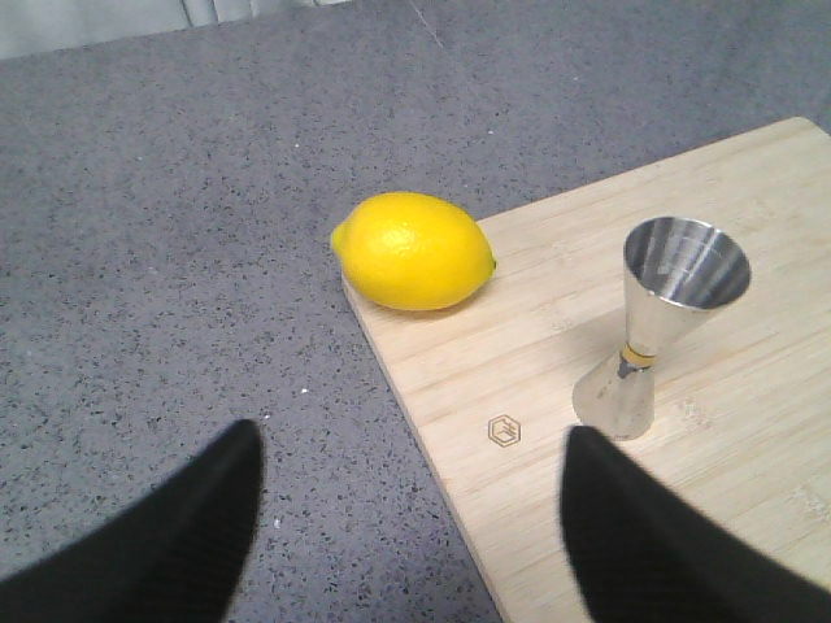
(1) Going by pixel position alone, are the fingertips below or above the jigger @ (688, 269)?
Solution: The fingertips appear below the jigger @ (688, 269) in the camera image.
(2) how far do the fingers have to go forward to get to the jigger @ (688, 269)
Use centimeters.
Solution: Around 15.1 centimeters forward.
